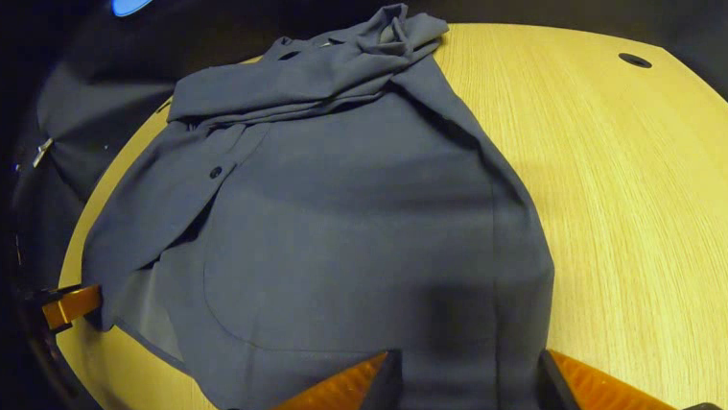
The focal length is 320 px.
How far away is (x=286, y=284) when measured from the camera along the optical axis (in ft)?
0.58

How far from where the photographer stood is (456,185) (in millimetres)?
188

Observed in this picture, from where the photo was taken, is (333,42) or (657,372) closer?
(657,372)

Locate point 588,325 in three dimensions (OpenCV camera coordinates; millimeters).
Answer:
(111, 71, 115)

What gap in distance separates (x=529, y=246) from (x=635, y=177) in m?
0.12

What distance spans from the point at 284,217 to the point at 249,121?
16.9 cm

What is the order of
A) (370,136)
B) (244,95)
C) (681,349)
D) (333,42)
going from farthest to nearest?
(333,42)
(244,95)
(370,136)
(681,349)

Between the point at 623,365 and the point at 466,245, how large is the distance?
0.12 metres

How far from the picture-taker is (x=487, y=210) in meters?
0.17

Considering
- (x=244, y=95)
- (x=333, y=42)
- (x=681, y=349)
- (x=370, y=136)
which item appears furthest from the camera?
(x=333, y=42)

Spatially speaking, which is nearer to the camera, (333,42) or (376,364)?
(376,364)

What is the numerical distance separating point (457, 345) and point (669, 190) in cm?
20.2

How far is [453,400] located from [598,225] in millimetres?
146

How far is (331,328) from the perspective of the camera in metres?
0.15

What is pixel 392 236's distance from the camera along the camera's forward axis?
0.580 feet

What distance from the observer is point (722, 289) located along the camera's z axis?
0.08 meters

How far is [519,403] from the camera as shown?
10.1 cm

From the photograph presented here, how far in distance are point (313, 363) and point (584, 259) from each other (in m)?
0.17

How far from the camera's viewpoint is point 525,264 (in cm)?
14.1

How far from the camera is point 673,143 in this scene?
0.17 meters

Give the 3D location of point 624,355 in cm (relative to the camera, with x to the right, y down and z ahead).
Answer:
(12.5, 8.8, 9.5)

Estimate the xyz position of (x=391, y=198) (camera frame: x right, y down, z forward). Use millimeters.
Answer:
(18, -5, 196)

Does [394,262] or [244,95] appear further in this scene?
[244,95]
